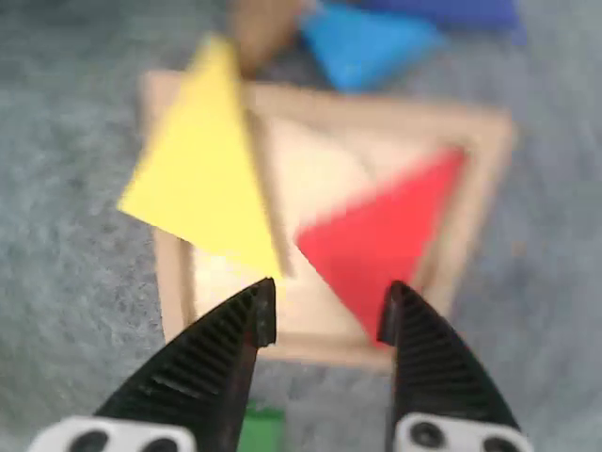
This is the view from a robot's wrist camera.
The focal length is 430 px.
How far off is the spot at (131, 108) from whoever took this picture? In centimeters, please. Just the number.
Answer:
15.4
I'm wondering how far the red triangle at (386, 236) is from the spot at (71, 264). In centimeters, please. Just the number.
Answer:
13.8
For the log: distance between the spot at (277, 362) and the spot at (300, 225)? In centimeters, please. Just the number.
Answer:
8.4
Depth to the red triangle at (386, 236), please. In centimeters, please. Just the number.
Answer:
17.3
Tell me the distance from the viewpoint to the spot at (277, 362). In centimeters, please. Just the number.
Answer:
21.8
